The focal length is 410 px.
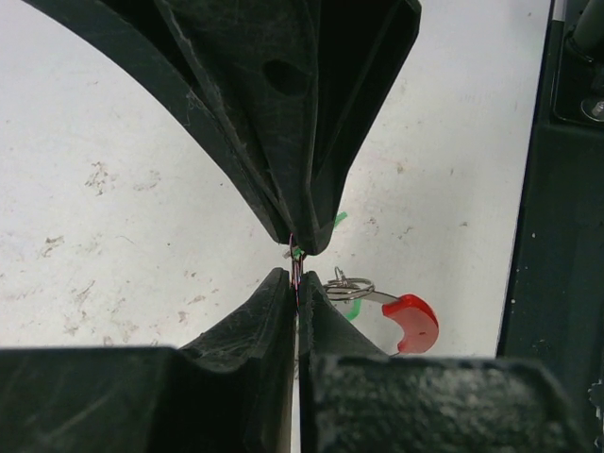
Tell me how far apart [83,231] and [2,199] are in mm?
92

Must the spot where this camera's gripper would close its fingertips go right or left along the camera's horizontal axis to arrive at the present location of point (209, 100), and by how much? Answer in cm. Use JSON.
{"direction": "left", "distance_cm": 1.7}

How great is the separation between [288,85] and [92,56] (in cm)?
46.8

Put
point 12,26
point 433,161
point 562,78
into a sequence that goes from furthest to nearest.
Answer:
point 12,26 → point 562,78 → point 433,161

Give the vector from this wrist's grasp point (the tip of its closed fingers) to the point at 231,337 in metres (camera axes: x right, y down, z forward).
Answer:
(-0.012, 0.004, -0.065)

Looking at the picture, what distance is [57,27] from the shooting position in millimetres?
480

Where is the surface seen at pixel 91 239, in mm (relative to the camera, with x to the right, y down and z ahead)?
(-174, 11, 338)

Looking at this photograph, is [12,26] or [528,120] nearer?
[528,120]

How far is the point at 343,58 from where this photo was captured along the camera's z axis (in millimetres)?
102

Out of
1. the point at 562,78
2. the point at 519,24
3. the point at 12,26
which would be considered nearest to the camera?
the point at 562,78

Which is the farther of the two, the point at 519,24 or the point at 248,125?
the point at 519,24

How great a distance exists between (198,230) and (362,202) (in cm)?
13.5

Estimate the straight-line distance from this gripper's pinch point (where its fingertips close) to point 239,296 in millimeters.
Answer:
164

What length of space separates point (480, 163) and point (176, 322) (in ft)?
0.90

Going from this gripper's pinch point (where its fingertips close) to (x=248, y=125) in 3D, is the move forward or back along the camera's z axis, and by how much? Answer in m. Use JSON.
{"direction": "back", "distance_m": 0.061}

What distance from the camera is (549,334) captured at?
0.27m

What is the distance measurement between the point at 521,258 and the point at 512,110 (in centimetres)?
14.7

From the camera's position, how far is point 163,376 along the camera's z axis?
0.115 ft

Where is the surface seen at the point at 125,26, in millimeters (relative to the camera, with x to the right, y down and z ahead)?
(-31, -35, 72)

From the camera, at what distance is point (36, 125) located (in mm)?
406

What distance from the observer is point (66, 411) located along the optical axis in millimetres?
31

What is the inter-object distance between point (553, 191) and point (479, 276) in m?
0.10

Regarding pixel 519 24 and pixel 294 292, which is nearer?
pixel 294 292

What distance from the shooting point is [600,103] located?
351 millimetres

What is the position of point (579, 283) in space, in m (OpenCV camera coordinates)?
(0.199, 0.041, 0.285)

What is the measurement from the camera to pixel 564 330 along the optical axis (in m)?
0.27

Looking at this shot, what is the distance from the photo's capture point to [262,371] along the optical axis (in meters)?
0.07
